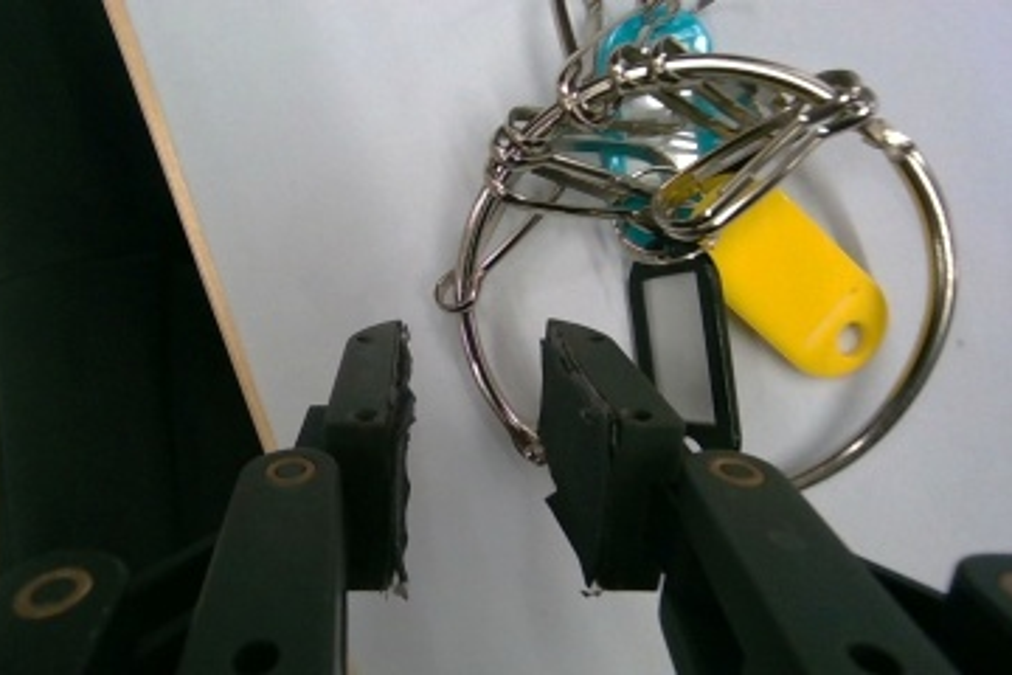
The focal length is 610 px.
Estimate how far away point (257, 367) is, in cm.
14.1
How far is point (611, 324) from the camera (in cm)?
13.0
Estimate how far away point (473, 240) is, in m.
0.12
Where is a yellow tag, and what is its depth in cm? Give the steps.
Position in the image: (799, 288)
Edges: (759, 336), (843, 248)
Size in the image = sqrt((843 - 759)^2 + (336 - 248)^2) = 122 px
Physical size: about 2.2 cm
Distance = focal length * physical size / size in the image = 610 * 2.2 / 122 = 11.0 cm
